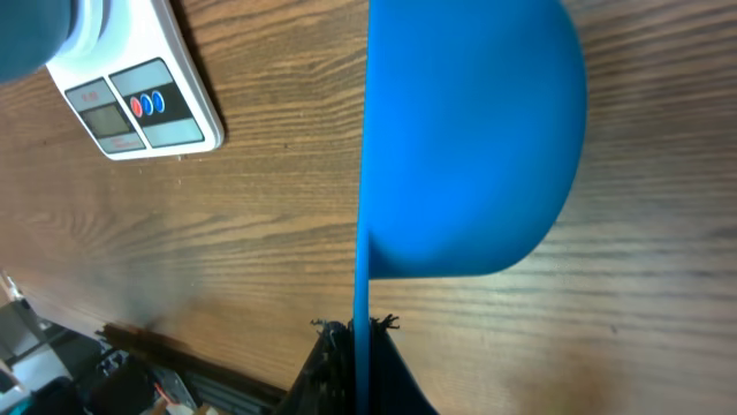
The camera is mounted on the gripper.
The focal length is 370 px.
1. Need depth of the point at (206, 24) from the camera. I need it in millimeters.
roughly 218 millimeters
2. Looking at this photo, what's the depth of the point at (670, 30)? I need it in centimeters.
roughly 12.2 centimeters
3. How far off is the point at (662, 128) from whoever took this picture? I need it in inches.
roughly 5.3 inches
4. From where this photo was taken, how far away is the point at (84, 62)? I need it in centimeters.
roughly 25.8 centimeters
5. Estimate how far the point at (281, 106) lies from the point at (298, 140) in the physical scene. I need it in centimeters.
roughly 2.1 centimeters
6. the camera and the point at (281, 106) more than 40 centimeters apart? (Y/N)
N
